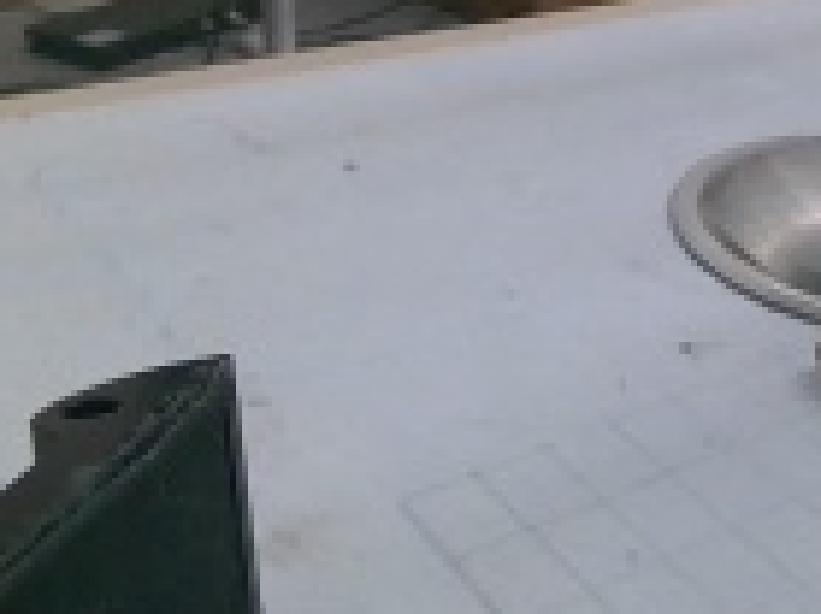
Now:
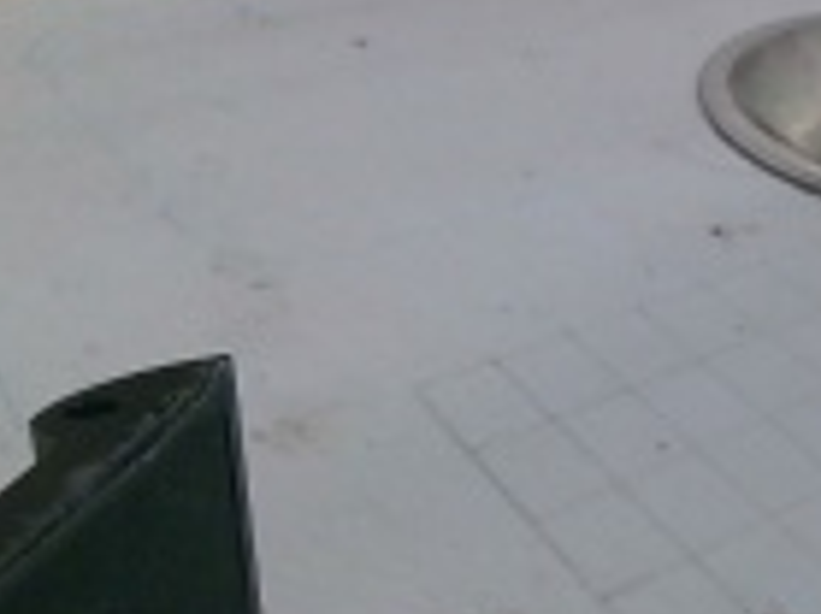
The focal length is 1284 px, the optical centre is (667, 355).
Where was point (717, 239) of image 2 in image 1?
[686, 355]
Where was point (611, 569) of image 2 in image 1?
out of view
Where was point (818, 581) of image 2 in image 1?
out of view
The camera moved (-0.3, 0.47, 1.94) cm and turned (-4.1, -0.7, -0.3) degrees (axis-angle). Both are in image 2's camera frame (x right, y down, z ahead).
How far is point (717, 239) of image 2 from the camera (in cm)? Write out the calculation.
In image 1: (686, 355)
Lens distortion: small
Without the rotation = (686, 355) rotated by (4.1, 0.7, 0.3) degrees = (702, 263)
Disparity in y = 263 - 239 = 24 px
Pixels from centre = 263 - 355 = -92 px
Depth = (focal length × move down - pixels from centre × move ahead) / disparity = (1284 × 0.47 - (-92) × 1.94) / 24 = (603.48 - (-178.48)) / 24 = 781.96 / 24 = 32.6 cm
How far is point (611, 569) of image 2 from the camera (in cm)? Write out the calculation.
In image 1: out of view, so can't triangulate
Estimated depth ≈ 23.1 cm
